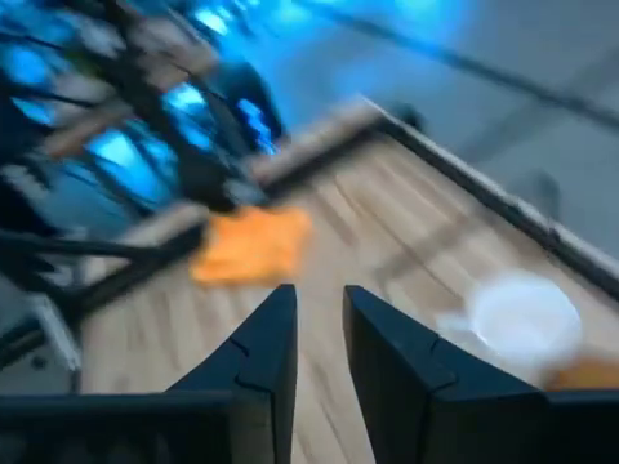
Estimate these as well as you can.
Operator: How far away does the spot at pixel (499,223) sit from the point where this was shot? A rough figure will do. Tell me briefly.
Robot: Maybe 2 feet.
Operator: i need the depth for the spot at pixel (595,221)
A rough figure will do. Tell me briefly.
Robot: That's 5 feet.
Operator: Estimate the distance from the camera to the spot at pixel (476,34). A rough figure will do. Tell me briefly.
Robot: Looks like 9 feet.
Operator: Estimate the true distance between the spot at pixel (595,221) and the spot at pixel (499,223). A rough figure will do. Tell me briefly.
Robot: Close to 4 feet.
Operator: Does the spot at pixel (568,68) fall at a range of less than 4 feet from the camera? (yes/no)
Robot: No.
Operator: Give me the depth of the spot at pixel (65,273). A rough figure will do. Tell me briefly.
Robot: 3 feet, roughly.
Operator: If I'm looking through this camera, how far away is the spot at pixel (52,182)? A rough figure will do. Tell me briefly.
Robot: Approximately 6 feet.
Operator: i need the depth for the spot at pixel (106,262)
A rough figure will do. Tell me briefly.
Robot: Looks like 3 feet.
